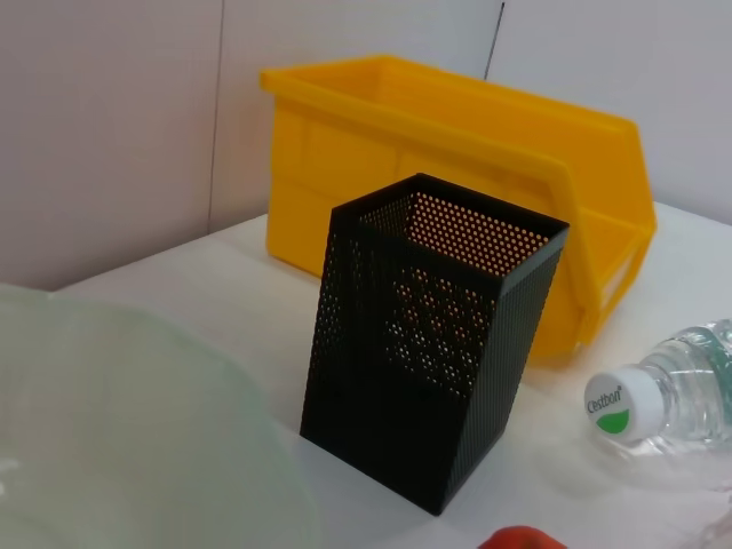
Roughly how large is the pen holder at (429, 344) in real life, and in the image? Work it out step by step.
Real span ≈ 12.8 cm
Edges: (367, 475), (461, 187)
Apparent span = √((461 - 367)² + (475 - 187)²) = 303 px
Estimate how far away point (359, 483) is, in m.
0.287
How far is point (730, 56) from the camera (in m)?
0.636
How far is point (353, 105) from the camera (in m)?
0.367
